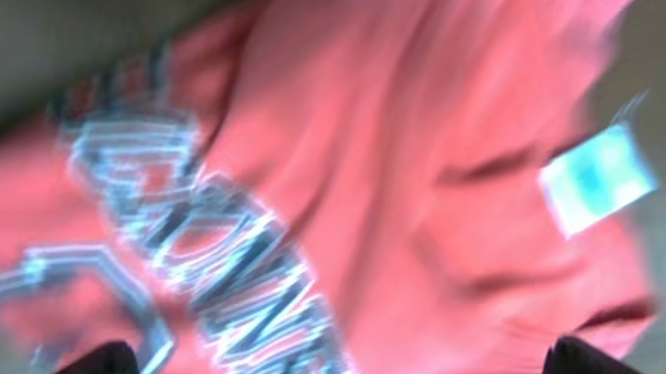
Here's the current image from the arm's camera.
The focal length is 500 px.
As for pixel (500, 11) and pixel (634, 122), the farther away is pixel (634, 122).
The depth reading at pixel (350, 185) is 20.5 cm.
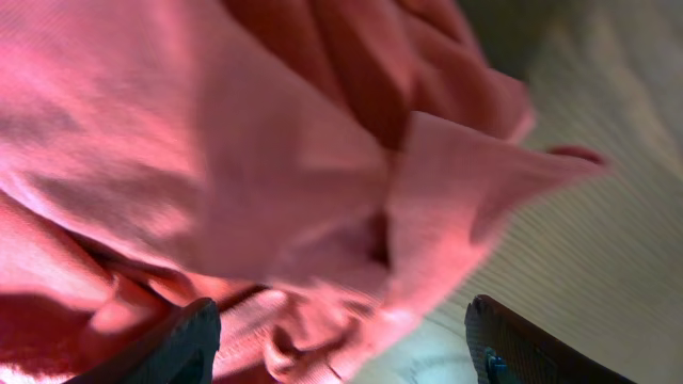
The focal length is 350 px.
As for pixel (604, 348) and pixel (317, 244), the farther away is pixel (604, 348).
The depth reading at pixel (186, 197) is 8.9 cm.
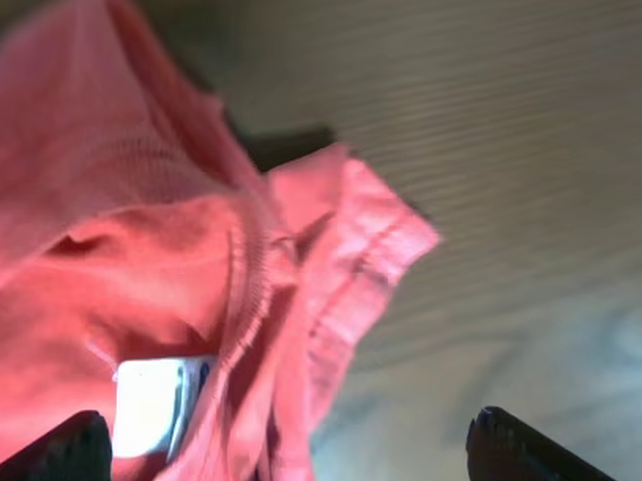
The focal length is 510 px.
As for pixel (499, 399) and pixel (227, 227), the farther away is pixel (499, 399).
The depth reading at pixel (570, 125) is 26.1 cm.
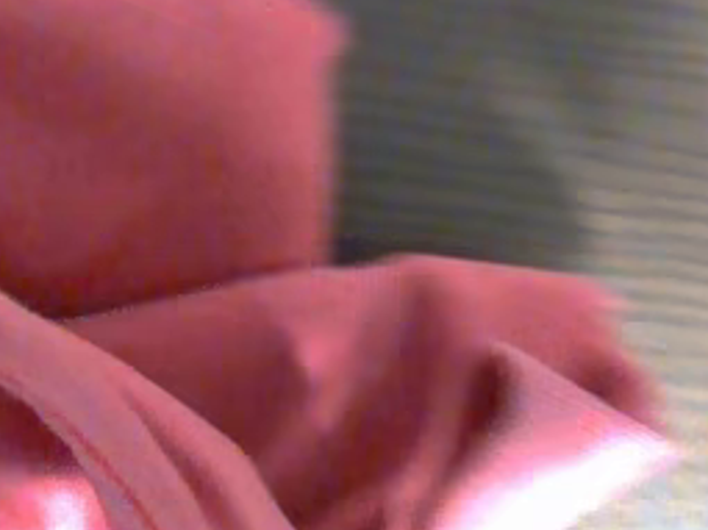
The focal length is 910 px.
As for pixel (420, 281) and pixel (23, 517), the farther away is pixel (420, 281).
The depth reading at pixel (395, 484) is 10.7 cm.
